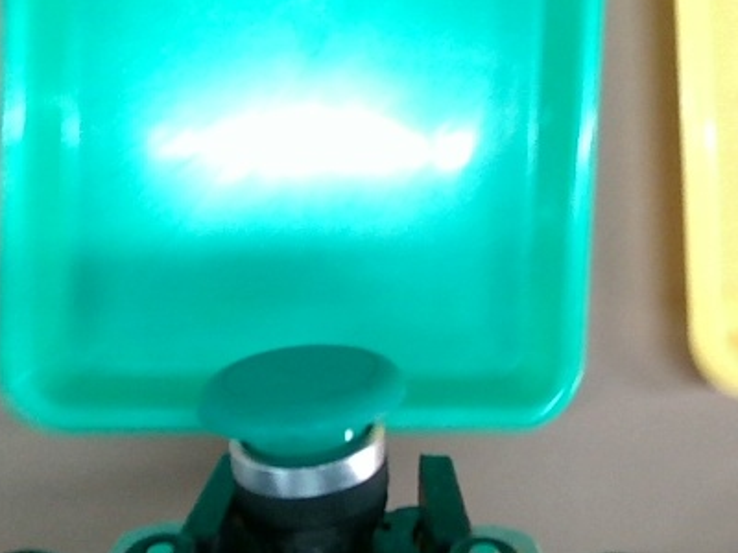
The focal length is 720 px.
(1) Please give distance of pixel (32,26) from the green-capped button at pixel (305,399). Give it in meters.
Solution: Approximately 0.231 meters
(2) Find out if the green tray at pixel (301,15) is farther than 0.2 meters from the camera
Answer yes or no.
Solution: Yes
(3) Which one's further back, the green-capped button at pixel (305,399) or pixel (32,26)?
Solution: Pixel (32,26)
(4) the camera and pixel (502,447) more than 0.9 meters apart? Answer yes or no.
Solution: No
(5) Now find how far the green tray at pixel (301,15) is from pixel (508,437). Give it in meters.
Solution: Approximately 0.222 meters
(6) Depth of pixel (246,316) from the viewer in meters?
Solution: Approximately 0.328 meters
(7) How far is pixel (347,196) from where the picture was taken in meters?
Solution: Approximately 0.328 meters
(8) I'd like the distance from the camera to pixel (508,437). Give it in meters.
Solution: Approximately 0.350 meters
